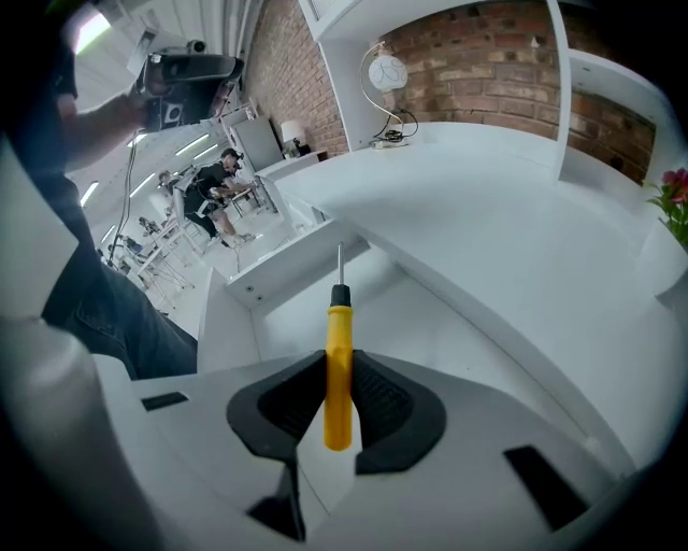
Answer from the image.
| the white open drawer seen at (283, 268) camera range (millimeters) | 307 |
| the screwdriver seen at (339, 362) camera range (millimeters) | 105 |
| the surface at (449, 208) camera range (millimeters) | 165 |
